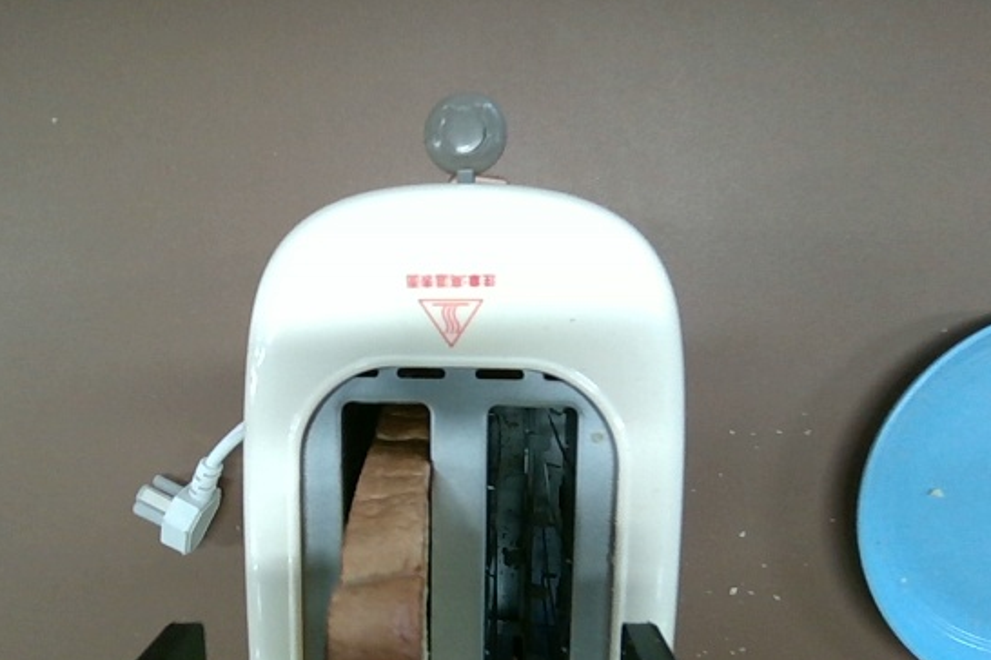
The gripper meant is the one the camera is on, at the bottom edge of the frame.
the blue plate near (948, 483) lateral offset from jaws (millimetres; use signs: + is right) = 248
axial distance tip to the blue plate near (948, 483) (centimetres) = 17.6
